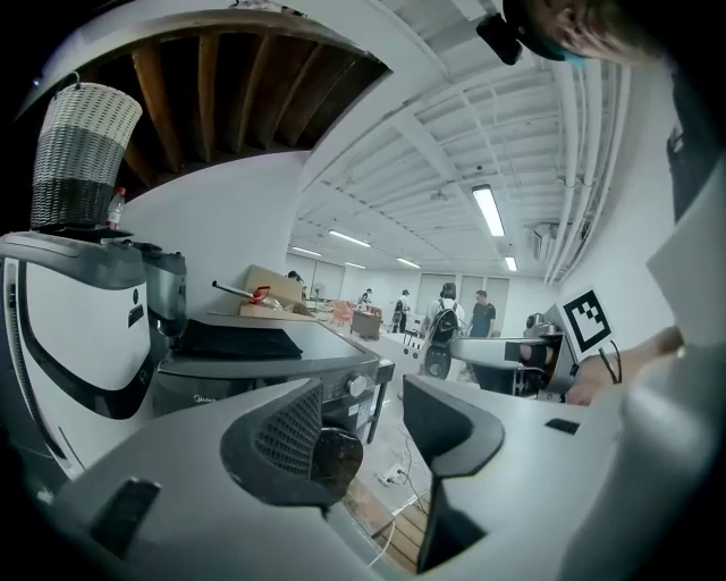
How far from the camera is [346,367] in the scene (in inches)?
18.31

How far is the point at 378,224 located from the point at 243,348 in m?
3.70

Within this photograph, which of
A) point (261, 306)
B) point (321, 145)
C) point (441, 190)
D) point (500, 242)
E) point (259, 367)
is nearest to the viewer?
point (259, 367)

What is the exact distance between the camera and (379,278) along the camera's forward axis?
5848 millimetres

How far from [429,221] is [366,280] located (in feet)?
10.68

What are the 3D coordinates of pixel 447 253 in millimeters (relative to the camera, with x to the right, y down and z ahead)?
(2461, -1157, 4645)

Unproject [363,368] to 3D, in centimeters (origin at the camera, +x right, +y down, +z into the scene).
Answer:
(0.1, 23.5, 50.9)

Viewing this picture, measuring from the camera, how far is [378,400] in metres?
1.29

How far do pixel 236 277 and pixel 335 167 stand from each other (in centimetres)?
183.9

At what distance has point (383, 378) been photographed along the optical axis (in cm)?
121.3

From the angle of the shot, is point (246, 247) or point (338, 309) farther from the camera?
point (338, 309)

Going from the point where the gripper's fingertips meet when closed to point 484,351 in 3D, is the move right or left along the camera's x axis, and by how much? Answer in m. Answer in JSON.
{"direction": "right", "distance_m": 0.122}

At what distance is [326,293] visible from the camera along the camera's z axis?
19.837 ft

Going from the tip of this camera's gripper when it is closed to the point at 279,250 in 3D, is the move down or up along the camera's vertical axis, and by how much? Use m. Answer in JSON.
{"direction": "up", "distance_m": 0.519}

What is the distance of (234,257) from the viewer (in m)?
1.37

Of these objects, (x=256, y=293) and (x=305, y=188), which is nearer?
(x=256, y=293)

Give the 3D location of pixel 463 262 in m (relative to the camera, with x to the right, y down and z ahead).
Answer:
(2.966, -0.904, 4.617)

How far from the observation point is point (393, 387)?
2615 millimetres

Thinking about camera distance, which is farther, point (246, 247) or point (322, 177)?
point (322, 177)

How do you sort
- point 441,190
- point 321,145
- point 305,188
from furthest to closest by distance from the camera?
point 305,188 → point 441,190 → point 321,145

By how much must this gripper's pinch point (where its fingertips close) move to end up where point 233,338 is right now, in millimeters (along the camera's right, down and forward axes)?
(-398, 83, 323)

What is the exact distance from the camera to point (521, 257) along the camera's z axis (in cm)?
332.7

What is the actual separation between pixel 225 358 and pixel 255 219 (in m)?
1.60

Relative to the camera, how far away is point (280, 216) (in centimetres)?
163.5

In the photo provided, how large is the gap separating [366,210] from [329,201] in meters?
0.73

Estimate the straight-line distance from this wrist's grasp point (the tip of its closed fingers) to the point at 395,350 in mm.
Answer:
3229

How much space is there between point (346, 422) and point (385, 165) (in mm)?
2424
